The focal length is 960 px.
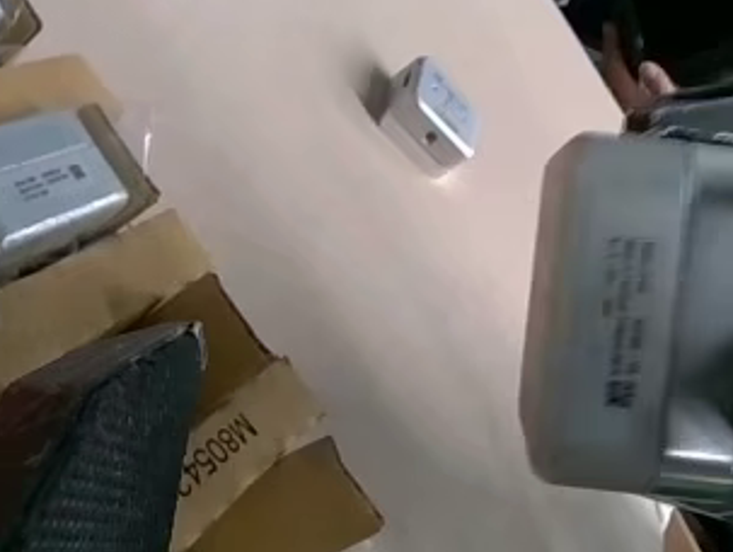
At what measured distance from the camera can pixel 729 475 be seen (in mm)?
109

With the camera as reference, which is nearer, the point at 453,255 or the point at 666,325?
the point at 666,325

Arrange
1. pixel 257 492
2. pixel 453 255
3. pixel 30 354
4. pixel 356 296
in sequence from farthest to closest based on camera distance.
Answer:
pixel 453 255 > pixel 356 296 > pixel 257 492 > pixel 30 354

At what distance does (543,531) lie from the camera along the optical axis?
0.353 meters

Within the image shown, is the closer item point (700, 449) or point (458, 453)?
point (700, 449)

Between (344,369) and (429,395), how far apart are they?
0.141 feet

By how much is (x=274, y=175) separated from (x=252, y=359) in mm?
135

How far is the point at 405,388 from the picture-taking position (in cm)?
32.8

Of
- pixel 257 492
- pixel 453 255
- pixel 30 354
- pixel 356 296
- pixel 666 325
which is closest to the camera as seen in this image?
pixel 666 325

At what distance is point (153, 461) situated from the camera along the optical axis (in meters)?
0.090

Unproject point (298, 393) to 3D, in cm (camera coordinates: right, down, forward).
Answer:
(-1.5, 2.7, 22.3)

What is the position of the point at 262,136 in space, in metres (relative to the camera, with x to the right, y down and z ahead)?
(-0.036, -0.048, 0.337)

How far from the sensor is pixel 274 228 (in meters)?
0.317

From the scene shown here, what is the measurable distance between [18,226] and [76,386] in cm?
10.5

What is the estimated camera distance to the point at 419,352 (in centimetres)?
34.5

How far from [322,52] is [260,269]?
0.440ft

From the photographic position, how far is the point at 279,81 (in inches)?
14.29

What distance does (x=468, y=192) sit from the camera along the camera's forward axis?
43.8 cm

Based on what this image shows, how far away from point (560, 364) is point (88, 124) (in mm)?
129

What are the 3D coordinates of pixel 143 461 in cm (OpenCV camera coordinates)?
(-2.0, 1.6, 8.6)

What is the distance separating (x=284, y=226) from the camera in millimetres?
321

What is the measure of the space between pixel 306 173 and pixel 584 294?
0.247 metres

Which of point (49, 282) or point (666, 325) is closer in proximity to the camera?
point (666, 325)
